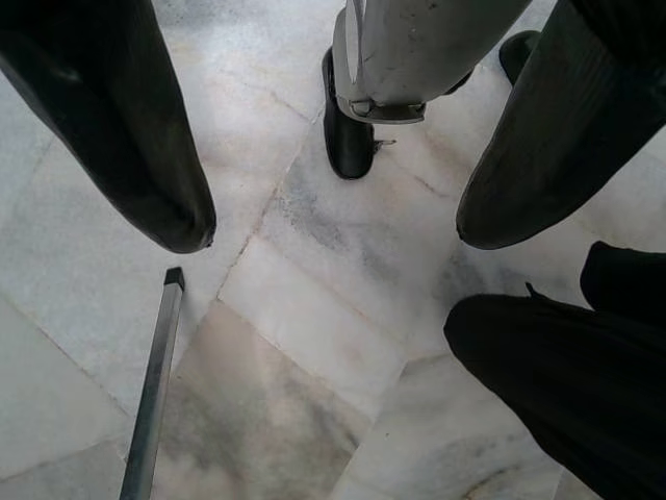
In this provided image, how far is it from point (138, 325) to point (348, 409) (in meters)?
0.339

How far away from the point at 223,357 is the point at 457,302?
0.364 m

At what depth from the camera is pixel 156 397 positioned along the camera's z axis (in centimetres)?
40.6

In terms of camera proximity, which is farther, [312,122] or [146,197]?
[312,122]

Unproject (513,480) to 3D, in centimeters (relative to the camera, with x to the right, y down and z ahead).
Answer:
(29.4, 36.0, 66.7)

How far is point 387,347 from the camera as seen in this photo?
2.083 feet

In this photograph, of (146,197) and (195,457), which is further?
(195,457)

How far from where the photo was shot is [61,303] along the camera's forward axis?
0.597 meters

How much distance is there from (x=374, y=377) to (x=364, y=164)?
12.66 inches

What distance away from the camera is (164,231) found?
8.4 centimetres

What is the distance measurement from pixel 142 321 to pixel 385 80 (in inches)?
20.43

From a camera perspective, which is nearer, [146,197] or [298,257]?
[146,197]

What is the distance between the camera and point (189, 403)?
2.023 ft

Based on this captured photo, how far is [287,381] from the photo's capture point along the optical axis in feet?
2.061

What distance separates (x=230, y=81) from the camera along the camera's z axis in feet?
1.924

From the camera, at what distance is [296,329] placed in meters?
0.623

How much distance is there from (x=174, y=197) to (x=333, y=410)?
61.4 cm

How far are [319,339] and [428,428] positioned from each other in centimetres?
22.5

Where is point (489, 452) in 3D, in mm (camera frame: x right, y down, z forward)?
(252, 310, 660)

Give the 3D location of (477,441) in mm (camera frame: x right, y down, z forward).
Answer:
(230, 290, 657)

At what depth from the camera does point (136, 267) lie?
599 millimetres
